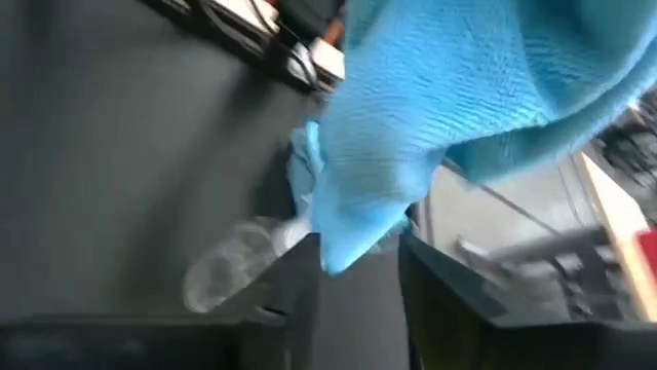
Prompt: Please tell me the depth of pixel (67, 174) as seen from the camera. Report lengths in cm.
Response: Roughly 37.5 cm from the viewpoint.

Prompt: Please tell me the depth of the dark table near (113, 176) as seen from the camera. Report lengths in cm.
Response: Approximately 40.4 cm.

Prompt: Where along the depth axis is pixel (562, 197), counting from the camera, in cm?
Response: The depth is 382.1 cm.

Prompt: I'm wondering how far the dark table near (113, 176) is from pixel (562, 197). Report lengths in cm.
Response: About 451.1 cm apart.

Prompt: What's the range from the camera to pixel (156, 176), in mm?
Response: Close to 435 mm.

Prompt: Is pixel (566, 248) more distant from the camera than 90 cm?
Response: Yes

